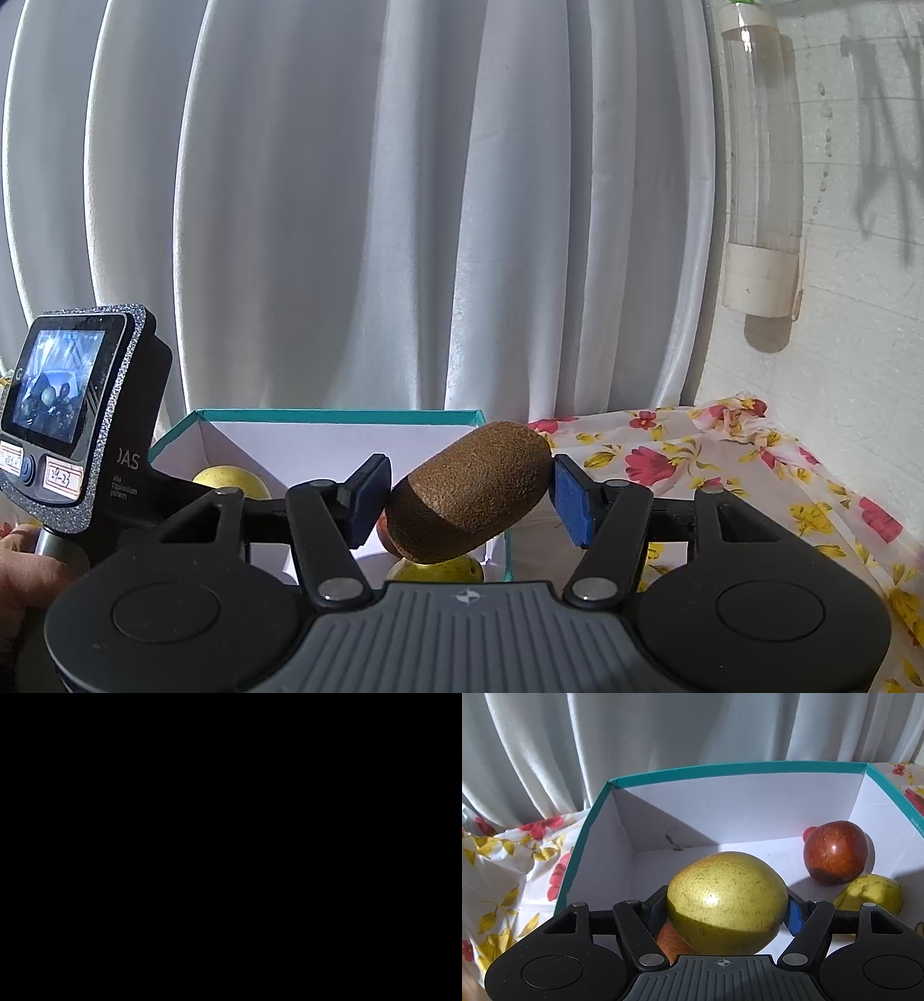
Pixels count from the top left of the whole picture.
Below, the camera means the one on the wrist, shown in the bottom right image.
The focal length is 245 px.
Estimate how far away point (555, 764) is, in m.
0.28
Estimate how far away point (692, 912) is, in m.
0.10
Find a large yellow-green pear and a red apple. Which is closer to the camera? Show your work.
Large yellow-green pear: pixel (727, 898), depth ≈ 10.2 cm
Red apple: pixel (836, 853), depth ≈ 20.8 cm
Depths: 10.2 < 20.8
Closer to the camera: large yellow-green pear
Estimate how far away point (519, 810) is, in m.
0.32
